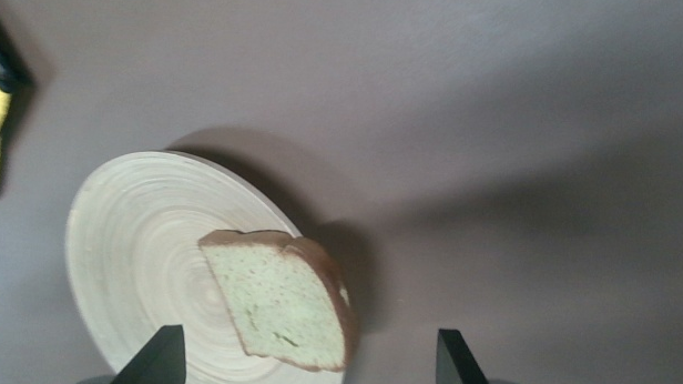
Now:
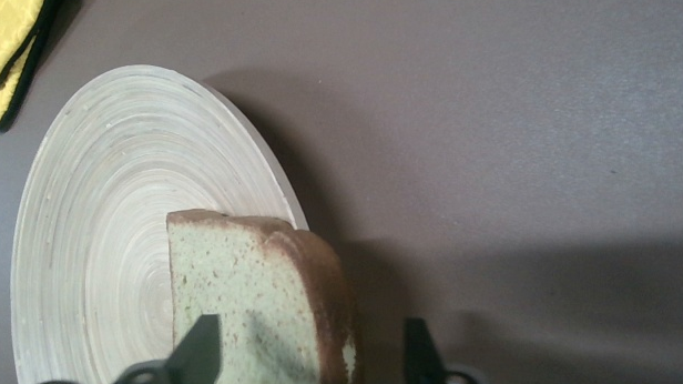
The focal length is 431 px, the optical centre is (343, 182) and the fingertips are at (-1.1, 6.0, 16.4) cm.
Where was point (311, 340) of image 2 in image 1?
[324, 293]
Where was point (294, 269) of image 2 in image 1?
[304, 262]
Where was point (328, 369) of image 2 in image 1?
[336, 303]
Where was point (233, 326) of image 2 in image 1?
[274, 296]
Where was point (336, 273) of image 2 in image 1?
[325, 256]
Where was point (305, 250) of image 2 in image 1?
[307, 251]
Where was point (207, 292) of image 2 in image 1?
[249, 282]
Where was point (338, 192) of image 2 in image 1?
[305, 198]
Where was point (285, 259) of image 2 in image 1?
[297, 258]
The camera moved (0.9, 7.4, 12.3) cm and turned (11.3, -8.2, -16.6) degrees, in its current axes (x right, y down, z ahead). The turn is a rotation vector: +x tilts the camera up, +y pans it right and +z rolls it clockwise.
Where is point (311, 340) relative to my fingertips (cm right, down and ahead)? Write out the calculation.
In image 1: (324, 293)
Lens distortion: small
With the camera's turn undone = (324, 293) rotated by (-11.3, 8.2, 16.6) degrees = (340, 387)
Parallax in y = 387 − 340 = 47 px
Pixels from centre = 387 − 182 = 205 px
Depth = (focal length × move down − pixels from centre × move ahead) / parallax = (431 × 7.4 − 205 × 12.3) / 47 = (3189.4 − 2521.5) / 47 = 667.9 / 47 = 14.2 cm
Right of the camera = (x − centre x) × depth / focal length = (311 − 343) × 14.2 / 431 = -1.1 cm
Down from the camera = (y − centre y) × depth / focal length = (340 − 182) × 14.2 / 431 = 5.2 cm
From the fingertips = (right, down, depth) − fingertips = (-1.1, 5.2, 14.2) − (-1.1, 6.0, 16.4) = (0.0, -0.8, -2.2) cm
If I closed now, would that point be between the fingertips? yes
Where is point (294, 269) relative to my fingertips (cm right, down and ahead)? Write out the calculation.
In image 1: (304, 262)
Lens distortion: small
With the camera's turn undone = (304, 262) rotated by (-11.3, 8.2, 16.6) degrees = (330, 346)
Parallax in y = 346 − 269 = 77 px
Pixels from centre = 346 − 182 = 164 px
Depth = (focal length × move down − pixels from centre × move ahead) / parallax = (431 × 7.4 − 164 × 12.3) / 77 = (3189.4 − 2017.2) / 77 = 1172.2 / 77 = 15.2 cm
Right of the camera = (x − centre x) × depth / focal length = (294 − 343) × 15.2 / 431 = -1.7 cm
Down from the camera = (y − centre y) × depth / focal length = (269 − 182) × 15.2 / 431 = 3.1 cm
From the fingertips = (right, down, depth) − fingertips = (-1.7, 3.1, 15.2) − (-1.1, 6.0, 16.4) = (-0.6, -2.9, -1.2) cm
If I closed now, would that point be between the fingertips? no
